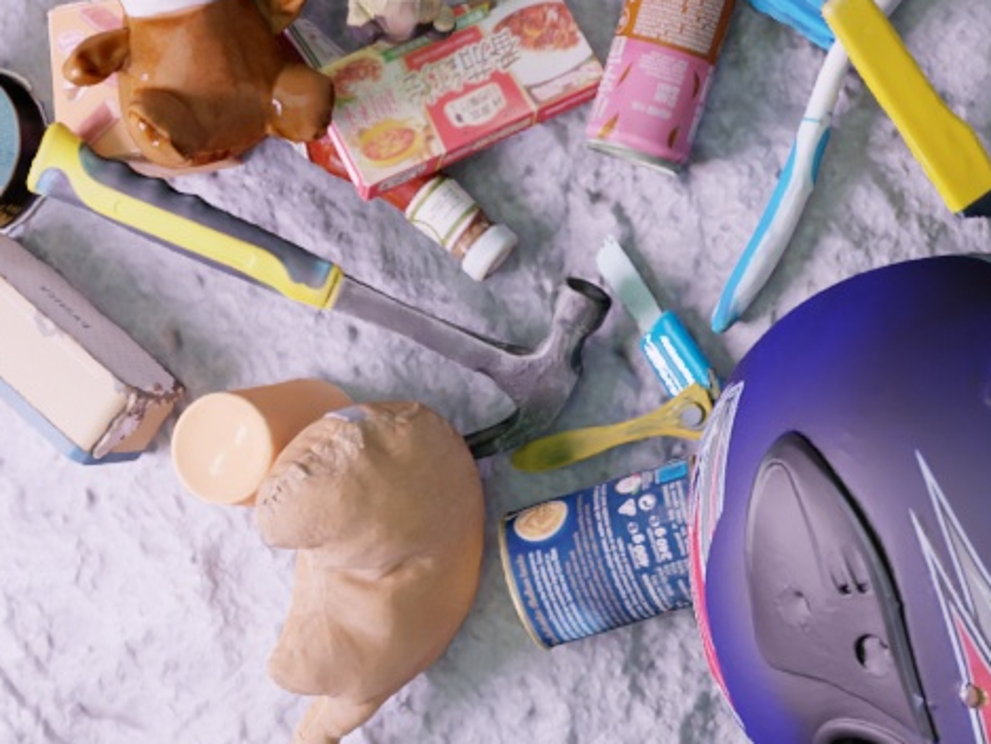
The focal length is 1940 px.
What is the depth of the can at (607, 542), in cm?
102.1
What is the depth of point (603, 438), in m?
1.033
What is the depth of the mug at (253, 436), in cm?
107.0
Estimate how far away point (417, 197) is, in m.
1.079
